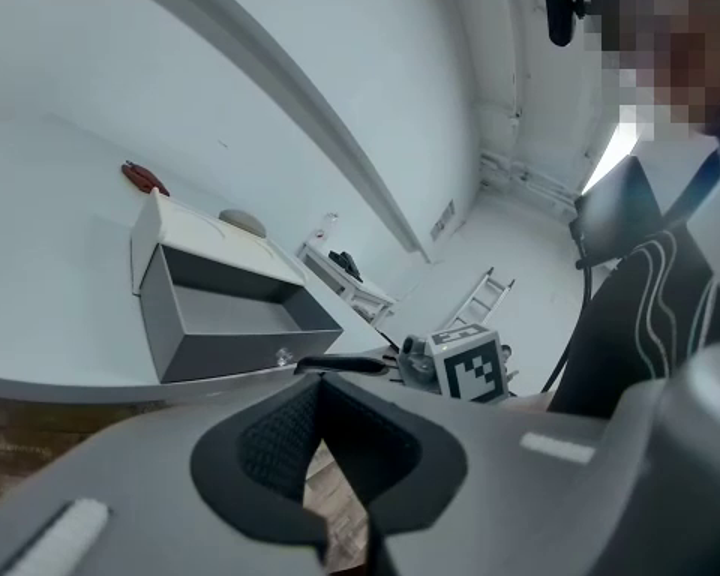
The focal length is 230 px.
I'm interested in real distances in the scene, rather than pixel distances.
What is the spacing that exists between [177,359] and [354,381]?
0.119 meters

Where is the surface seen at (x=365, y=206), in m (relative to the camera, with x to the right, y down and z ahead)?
(0.055, -0.695, 1.859)

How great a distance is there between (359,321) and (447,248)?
11.031 ft

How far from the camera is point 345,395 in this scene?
9.1 centimetres

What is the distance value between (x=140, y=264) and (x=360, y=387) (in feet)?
0.745

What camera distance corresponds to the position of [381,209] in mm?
2052

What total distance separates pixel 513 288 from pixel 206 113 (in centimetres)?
384.4

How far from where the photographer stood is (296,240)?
1.540 meters

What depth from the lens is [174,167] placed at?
2.350 feet

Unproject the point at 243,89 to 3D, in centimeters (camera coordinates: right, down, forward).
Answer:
(-50.3, -90.9, 72.1)

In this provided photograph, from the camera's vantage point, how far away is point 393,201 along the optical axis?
1.906m

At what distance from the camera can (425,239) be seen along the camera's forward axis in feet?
9.303

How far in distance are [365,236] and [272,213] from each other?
1.039 meters

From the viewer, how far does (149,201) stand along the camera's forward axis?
7.74 inches

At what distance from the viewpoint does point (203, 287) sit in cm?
24.4

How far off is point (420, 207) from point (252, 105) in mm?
1858

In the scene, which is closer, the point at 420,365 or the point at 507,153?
the point at 420,365

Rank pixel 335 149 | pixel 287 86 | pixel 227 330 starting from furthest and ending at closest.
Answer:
pixel 335 149, pixel 287 86, pixel 227 330

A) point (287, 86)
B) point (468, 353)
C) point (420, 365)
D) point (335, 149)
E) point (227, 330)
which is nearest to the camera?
point (468, 353)

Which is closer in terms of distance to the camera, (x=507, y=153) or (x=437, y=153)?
(x=437, y=153)

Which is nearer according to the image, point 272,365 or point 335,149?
point 272,365

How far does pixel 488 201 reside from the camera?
3.444 m

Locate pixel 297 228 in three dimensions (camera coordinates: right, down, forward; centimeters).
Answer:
(-42.7, -41.1, 148.7)
